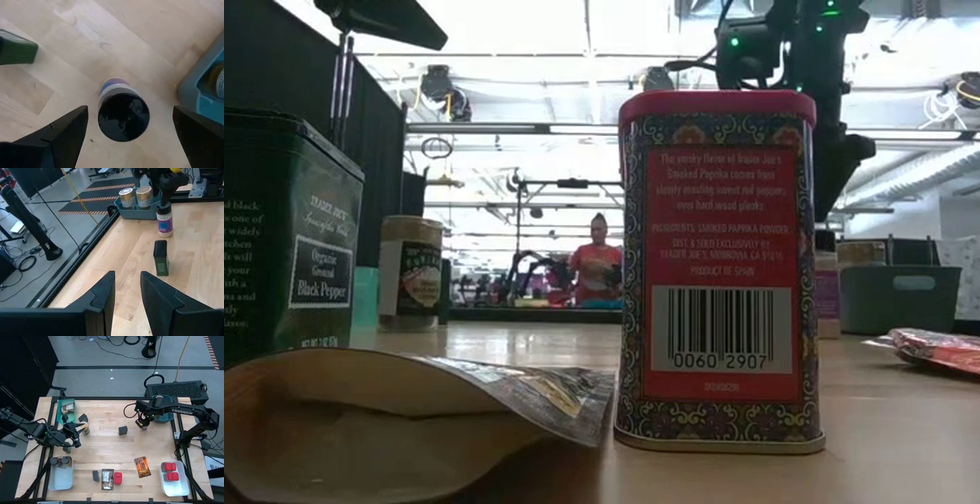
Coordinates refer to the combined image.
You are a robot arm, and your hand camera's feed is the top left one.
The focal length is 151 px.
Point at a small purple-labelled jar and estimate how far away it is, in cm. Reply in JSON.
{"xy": [122, 112], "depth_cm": 11.9}
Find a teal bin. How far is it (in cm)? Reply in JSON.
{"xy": [191, 91], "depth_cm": 19.0}
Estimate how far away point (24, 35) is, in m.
0.211
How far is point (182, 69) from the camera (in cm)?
23.6
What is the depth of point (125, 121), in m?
0.120
